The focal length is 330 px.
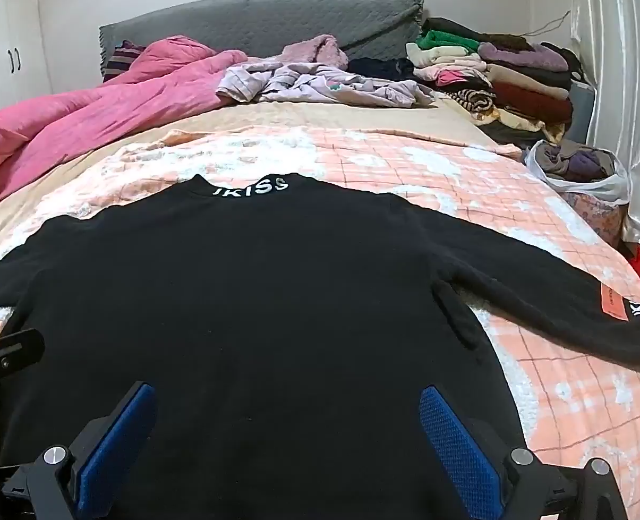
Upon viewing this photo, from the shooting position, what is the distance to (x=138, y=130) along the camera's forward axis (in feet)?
2.62

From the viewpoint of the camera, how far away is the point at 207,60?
48.91 inches

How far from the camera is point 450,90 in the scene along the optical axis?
1.41 meters

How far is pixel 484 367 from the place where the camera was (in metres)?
0.19

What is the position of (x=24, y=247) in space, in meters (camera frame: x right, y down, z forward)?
(-0.387, -0.031, 0.301)

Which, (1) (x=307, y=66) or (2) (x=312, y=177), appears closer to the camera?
(2) (x=312, y=177)

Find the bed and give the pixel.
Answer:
[583,405]

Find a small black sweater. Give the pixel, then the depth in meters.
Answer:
[249, 288], 0.252 meters

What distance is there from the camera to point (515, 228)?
37.0 centimetres

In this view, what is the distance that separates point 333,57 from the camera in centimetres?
147.1

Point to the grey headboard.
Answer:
(265, 22)

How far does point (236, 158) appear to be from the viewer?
1.648ft

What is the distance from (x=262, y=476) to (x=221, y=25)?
2.26 m

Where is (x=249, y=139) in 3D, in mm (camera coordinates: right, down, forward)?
(-128, -229, 578)

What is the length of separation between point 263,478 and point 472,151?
70.2 cm

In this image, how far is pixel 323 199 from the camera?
37.2 cm

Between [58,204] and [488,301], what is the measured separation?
633 mm

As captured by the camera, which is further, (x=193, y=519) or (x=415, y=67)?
(x=415, y=67)

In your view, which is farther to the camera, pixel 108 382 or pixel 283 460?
pixel 108 382

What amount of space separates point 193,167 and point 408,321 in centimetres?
38.7
